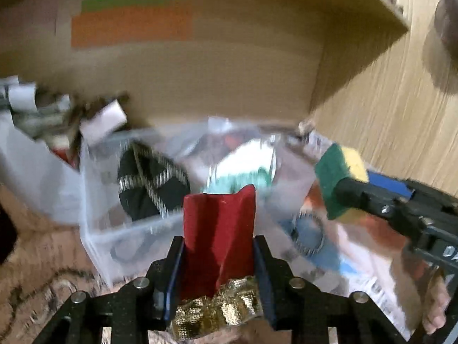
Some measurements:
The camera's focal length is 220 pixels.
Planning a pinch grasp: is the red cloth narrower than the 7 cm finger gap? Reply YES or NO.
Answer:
YES
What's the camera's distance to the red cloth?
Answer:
12.2 cm
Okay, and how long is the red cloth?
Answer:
5.5 cm
